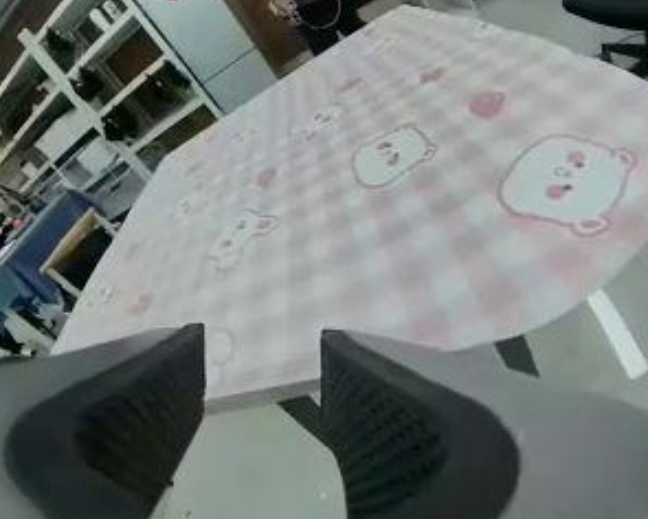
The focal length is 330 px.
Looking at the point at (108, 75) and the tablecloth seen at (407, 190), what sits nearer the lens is the tablecloth seen at (407, 190).
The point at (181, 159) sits 72 cm from the camera.
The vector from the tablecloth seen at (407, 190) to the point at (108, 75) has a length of 325 cm.
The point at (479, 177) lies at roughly 24 cm from the camera.
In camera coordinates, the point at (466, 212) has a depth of 22 cm.
